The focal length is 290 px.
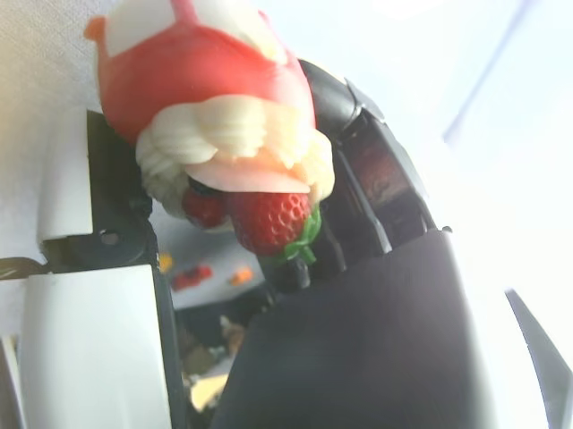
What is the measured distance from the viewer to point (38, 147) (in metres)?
0.140

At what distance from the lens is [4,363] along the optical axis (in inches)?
19.56
